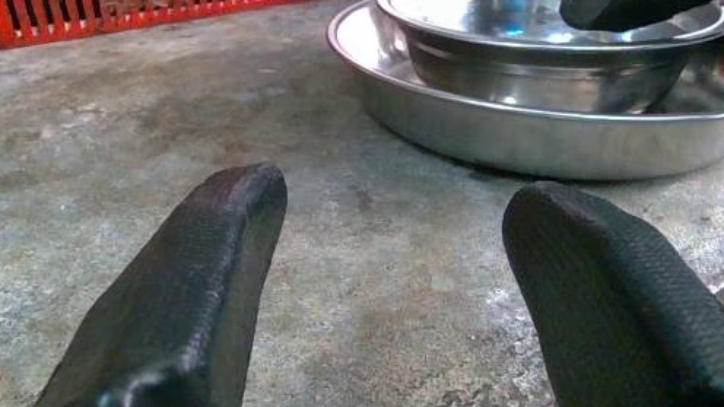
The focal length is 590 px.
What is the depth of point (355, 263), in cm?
16.7
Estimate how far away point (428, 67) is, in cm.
24.7
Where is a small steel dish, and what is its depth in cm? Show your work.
Pixel: (537, 60)
Opposite edges: (403, 30), (694, 47)
Apparent size = sqrt((694 - 403)^2 + (47 - 30)^2) = 291 px
Physical size ≈ 10.6 cm
Depth = focal length * physical size / apparent size = 590 * 10.6 / 291 = 21.5 cm
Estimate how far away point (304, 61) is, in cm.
33.0
